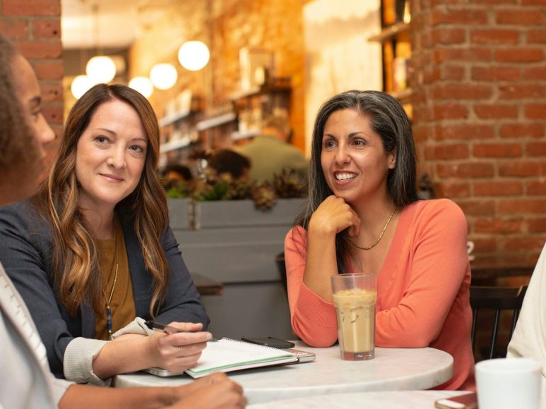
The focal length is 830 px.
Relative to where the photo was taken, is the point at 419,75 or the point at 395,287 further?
the point at 419,75

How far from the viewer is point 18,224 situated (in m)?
1.96

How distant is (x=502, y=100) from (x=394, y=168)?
1853mm

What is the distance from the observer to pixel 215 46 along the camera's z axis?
33.3 feet

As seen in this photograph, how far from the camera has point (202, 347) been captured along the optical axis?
1516 millimetres

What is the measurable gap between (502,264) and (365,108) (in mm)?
1542

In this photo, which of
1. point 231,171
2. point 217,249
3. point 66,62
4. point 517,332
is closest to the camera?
point 517,332

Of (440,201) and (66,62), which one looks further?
(66,62)

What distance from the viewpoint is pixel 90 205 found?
2.11m

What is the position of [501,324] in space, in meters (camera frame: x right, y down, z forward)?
(1.10, 0.58, 3.96)

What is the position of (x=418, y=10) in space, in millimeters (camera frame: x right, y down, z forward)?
(699, -931, 3987)

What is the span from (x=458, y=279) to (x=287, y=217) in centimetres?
198

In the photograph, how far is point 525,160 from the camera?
3.96 m

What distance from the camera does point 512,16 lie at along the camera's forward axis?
3.92 m

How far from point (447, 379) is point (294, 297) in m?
0.59

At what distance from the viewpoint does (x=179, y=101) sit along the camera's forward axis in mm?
12007

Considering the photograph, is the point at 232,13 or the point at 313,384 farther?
the point at 232,13

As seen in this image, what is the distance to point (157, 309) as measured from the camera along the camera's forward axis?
213 centimetres

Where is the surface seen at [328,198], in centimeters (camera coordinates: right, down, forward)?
(15, -2, 221)

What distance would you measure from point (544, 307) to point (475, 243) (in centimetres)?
218

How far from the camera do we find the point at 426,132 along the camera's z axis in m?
3.97

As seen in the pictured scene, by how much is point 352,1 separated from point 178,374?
475 centimetres

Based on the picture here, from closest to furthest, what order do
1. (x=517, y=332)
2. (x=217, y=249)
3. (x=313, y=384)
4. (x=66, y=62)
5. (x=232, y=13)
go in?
1. (x=313, y=384)
2. (x=517, y=332)
3. (x=217, y=249)
4. (x=232, y=13)
5. (x=66, y=62)
